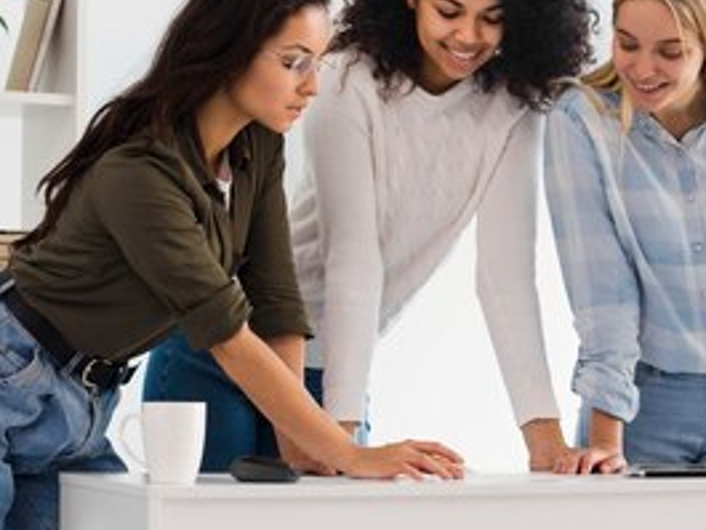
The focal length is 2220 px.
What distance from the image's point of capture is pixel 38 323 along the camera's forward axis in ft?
8.03

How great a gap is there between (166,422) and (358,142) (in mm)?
591

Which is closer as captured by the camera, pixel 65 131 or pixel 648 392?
pixel 648 392

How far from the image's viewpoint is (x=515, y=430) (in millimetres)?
4522

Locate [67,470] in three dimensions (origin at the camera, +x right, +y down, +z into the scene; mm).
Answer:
(-325, 233, 2564)

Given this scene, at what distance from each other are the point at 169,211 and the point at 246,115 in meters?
0.22

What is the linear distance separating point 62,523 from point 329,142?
597 millimetres

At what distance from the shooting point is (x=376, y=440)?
420cm

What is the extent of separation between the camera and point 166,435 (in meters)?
2.28

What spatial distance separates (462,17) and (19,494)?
0.77 metres

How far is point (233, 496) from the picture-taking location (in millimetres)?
2218

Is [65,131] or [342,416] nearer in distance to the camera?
[342,416]

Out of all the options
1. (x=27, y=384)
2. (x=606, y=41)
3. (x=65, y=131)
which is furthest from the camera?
(x=606, y=41)

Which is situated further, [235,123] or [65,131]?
[65,131]

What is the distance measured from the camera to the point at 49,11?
3.69m

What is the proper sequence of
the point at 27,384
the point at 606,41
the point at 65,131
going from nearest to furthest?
the point at 27,384 < the point at 65,131 < the point at 606,41

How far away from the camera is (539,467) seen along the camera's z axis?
2744mm

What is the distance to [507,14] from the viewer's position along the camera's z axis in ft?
8.91

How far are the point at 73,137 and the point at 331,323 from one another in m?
1.10

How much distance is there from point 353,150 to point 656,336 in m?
0.45

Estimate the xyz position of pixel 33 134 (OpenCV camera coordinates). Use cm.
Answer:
(-55, -22, 384)

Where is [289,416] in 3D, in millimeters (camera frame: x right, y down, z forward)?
(-69, 164, 2419)

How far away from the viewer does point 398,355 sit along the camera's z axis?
14.2 ft
